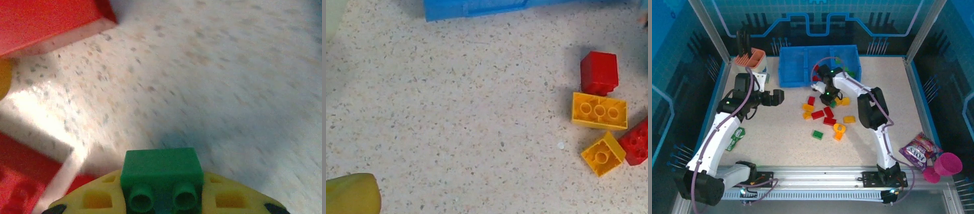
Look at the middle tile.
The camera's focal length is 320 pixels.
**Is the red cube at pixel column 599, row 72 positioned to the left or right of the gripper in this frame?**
right

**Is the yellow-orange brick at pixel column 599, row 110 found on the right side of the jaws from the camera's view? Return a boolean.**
true

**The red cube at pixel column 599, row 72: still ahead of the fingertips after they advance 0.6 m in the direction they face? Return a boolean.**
false

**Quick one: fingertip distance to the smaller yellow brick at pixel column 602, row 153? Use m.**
0.258

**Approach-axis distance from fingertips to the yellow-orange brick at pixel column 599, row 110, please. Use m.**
0.226

